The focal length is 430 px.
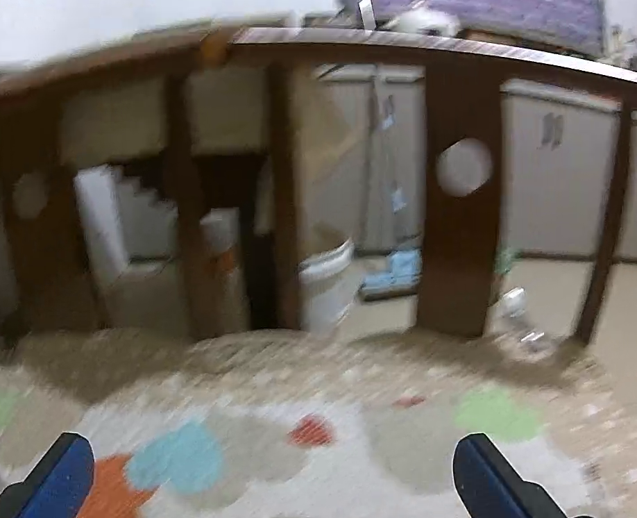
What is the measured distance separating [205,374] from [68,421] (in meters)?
0.162

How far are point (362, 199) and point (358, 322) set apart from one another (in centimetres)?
54.8

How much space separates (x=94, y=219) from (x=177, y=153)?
1.370 metres

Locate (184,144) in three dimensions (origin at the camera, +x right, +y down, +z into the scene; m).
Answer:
(-0.116, -0.105, 0.358)

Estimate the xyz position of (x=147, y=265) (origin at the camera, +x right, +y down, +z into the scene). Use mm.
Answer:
(-740, 17, 1755)

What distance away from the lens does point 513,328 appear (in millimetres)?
497

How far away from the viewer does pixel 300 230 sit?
0.418 metres

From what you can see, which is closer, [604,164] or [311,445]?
[311,445]

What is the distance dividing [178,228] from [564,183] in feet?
5.796

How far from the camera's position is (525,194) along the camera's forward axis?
165.7 centimetres

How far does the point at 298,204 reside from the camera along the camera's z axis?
15.97 inches

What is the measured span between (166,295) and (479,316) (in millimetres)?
1281

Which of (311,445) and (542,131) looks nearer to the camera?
(311,445)

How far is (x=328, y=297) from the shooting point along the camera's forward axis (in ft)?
3.407

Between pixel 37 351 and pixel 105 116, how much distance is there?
0.294 metres

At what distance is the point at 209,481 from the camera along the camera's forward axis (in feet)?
1.014

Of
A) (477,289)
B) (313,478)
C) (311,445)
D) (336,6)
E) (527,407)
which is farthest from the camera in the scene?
(336,6)

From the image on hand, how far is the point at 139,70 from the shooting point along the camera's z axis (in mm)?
323

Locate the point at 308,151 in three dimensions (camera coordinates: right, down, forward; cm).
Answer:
(-0.9, -10.6, 41.3)

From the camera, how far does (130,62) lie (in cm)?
32.2

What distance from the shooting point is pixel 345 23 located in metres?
1.479

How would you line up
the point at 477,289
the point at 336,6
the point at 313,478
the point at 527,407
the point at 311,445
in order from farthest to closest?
the point at 336,6 → the point at 477,289 → the point at 527,407 → the point at 311,445 → the point at 313,478

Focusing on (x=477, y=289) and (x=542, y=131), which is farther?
(x=542, y=131)
